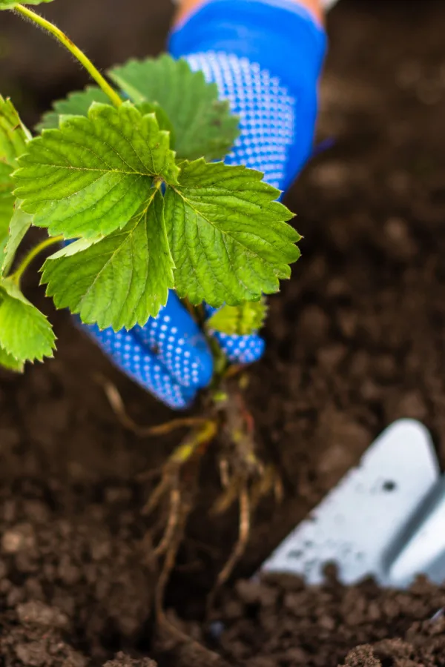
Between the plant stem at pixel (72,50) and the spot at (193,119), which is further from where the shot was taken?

the spot at (193,119)

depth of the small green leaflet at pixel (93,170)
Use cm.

34.3 centimeters

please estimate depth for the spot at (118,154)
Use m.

0.342 meters

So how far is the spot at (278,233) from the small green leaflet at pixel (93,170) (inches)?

2.9 inches

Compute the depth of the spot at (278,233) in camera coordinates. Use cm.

35.3 centimeters

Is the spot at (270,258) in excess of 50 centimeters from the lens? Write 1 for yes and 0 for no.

0

